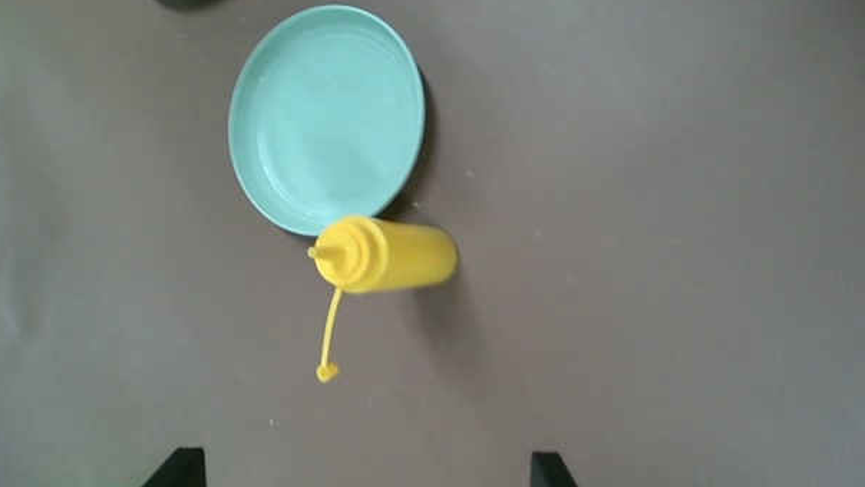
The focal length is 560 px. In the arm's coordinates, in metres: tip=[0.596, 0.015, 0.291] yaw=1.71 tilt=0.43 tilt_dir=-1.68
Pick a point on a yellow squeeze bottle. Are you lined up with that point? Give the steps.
Yellow squeeze bottle: at (363, 254)
Spot straight below the gripper: (544, 331)
Error right in the image ≈ -0.077 m
Error up in the image ≈ 0.061 m
Image right, in the arm's axes = (cos(yaw), sin(yaw)) = (cos(1.71), sin(1.71)) = (-0.139, 0.990)
Image up, in the arm's axes = (-sin(yaw), cos(yaw)) = (-0.990, -0.139)
Move = error right * image right + error up * image up = -0.077 * (-0.139, 0.990) + 0.061 * (-0.990, -0.139) = (-0.050, -0.085) m
New position = tip + move = (0.596, 0.015) + (-0.050, -0.085) = (0.546, -0.070) m
Length of the move = sqrt((-0.050)^2 + (-0.085)^2) = 0.099 m
Lined up (within 0.02 m)? 0.099 >= 0.02, so no
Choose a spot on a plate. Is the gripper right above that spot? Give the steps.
Plate: at (327, 104)
Spot straight below the gripper: (544, 331)
Error right in the image ≈ -0.189 m
Error up in the image ≈ 0.198 m
Image right, in the arm's axes = (cos(yaw), sin(yaw)) = (cos(1.71), sin(1.71)) = (-0.139, 0.990)
Image up, in the arm's axes = (-sin(yaw), cos(yaw)) = (-0.990, -0.139)
Move = error right * image right + error up * image up = -0.189 * (-0.139, 0.990) + 0.198 * (-0.990, -0.139) = (-0.170, -0.215) m
New position = tip + move = (0.596, 0.015) + (-0.170, -0.215) = (0.426, -0.200) m
Length of the move = sqrt((-0.170)^2 + (-0.215)^2) = 0.274 m
Lined up (within 0.02 m)? 0.274 >= 0.02, so no
